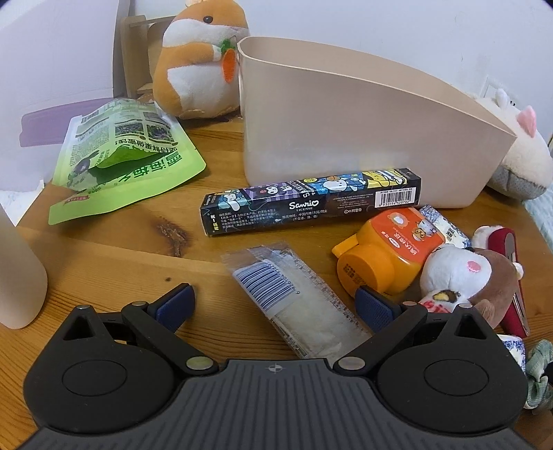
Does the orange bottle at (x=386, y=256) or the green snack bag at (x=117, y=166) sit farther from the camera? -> green snack bag
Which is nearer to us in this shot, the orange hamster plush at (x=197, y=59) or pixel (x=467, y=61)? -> orange hamster plush at (x=197, y=59)
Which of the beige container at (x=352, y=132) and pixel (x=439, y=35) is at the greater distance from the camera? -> pixel (x=439, y=35)
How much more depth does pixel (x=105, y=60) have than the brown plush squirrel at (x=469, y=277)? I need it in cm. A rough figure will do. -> 23
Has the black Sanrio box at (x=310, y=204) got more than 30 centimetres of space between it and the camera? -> no
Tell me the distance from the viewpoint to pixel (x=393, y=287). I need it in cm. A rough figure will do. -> 15
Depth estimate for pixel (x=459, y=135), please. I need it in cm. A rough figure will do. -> 16
